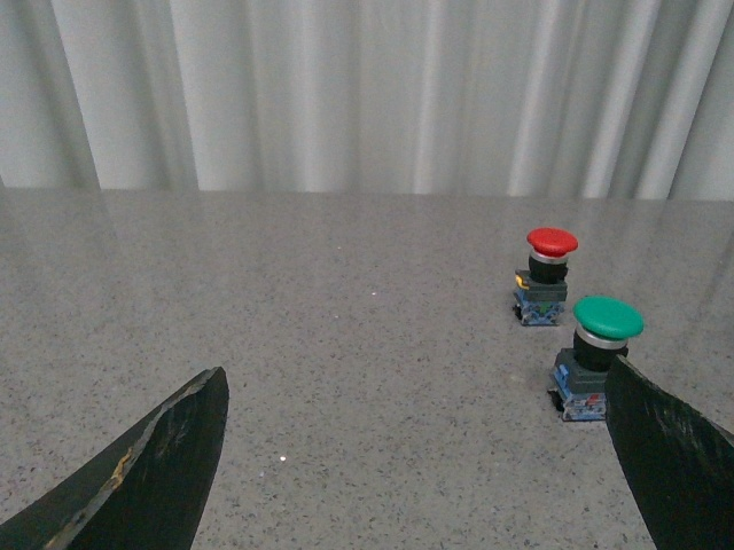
Quick one: depth of the red button near x=549, y=276?
36.1 cm
What's the depth to the green button near x=599, y=359?
26.7 cm
With point x=616, y=266 as zero, what's the depth of point x=490, y=217?
12.5 cm
Compute the depth of point x=350, y=490 in camera coordinates.
24.5 cm
